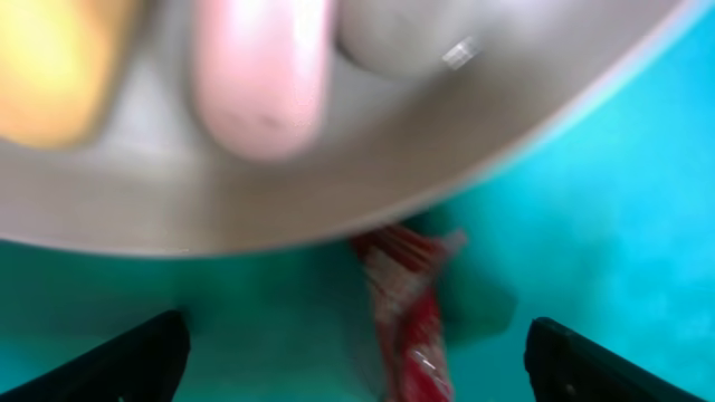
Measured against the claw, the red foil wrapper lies right.
